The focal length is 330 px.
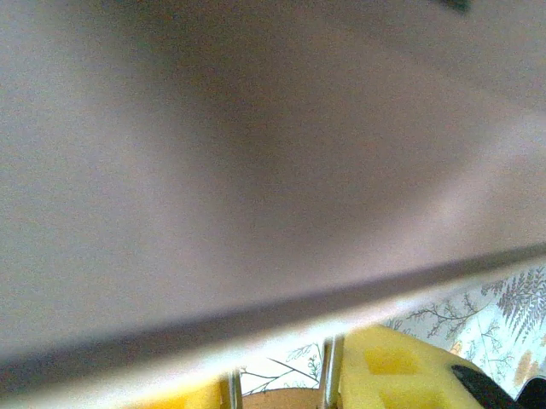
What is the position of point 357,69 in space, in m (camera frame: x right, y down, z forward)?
(0.032, -0.053, 0.129)

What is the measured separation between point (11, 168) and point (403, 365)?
98 millimetres

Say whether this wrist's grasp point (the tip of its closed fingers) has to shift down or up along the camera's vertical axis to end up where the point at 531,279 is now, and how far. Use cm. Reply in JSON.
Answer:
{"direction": "down", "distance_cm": 3.5}

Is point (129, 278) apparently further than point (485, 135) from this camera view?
No

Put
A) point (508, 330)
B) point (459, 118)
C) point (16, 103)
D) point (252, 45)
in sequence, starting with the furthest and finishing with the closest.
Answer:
point (508, 330), point (459, 118), point (252, 45), point (16, 103)

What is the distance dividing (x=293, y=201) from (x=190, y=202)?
37mm

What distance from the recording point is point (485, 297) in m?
0.248

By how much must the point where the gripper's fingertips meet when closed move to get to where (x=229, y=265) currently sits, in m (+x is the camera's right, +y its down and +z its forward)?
(-0.017, -0.015, 0.015)

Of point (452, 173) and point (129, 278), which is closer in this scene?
point (129, 278)

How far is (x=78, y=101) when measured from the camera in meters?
0.083

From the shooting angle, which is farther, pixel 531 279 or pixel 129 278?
pixel 531 279

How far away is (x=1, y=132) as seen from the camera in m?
0.077

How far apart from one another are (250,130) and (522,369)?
0.402 meters

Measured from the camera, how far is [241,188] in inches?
4.18

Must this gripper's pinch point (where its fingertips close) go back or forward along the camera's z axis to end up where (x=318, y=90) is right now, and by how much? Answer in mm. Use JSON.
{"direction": "forward", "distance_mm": 25}

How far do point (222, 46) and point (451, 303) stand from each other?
20.9 centimetres

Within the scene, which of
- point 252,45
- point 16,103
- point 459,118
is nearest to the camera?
point 16,103

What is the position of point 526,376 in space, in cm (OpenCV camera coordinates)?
(27.0, 18.4, 35.4)

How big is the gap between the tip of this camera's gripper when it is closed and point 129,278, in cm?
4.6

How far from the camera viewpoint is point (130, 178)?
90 mm

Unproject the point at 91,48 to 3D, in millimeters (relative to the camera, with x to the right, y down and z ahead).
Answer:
(-46, -39, 82)

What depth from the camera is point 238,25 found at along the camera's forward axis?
10.1cm

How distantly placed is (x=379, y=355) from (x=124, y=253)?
0.070 meters

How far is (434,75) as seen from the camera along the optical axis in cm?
15.9

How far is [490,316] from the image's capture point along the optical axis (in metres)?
0.261

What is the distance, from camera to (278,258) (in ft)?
0.390

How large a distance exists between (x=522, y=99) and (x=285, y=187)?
7.45 inches
